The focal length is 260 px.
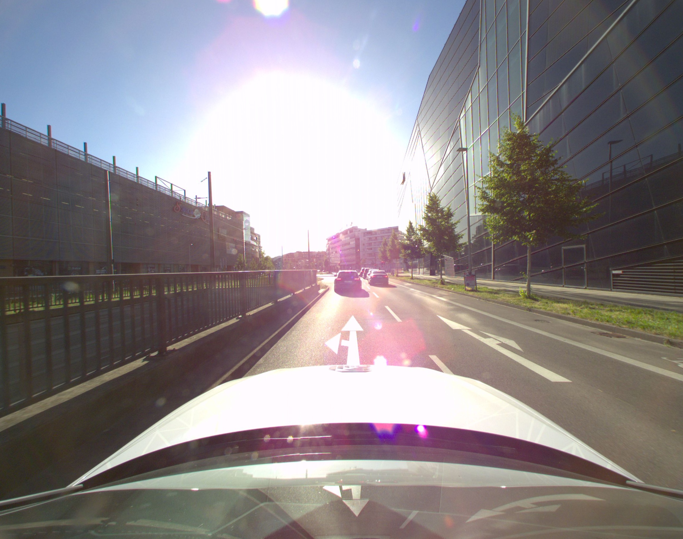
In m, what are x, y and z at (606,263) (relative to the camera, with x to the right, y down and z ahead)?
(11.82, -0.20, 11.61)

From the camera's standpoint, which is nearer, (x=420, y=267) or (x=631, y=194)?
(x=631, y=194)

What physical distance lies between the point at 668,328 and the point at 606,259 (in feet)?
26.6

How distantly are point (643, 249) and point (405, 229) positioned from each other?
2119cm

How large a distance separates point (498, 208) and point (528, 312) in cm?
449

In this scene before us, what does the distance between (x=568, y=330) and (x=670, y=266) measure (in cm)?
719

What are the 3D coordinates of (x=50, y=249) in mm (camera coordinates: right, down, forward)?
(-44885, -2729, 38757)

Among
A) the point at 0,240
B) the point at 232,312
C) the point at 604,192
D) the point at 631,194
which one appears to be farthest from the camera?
the point at 0,240

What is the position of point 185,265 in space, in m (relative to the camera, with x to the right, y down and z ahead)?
(-44.91, -0.79, 71.61)

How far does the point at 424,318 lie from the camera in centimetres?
786

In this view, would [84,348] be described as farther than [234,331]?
No

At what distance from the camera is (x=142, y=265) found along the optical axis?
185ft

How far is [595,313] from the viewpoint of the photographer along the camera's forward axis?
296 inches

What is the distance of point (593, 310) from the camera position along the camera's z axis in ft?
25.7

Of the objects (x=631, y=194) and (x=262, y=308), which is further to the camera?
(x=631, y=194)

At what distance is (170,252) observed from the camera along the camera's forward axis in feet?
212

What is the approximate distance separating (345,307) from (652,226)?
12239 mm

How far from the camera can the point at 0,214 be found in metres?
33.8

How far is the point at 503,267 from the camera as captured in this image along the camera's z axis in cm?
1967

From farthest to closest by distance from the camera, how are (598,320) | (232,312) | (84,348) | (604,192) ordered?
(604,192) > (598,320) > (232,312) > (84,348)

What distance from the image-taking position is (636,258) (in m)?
10.5

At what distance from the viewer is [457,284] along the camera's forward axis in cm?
1975

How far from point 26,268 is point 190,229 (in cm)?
3830
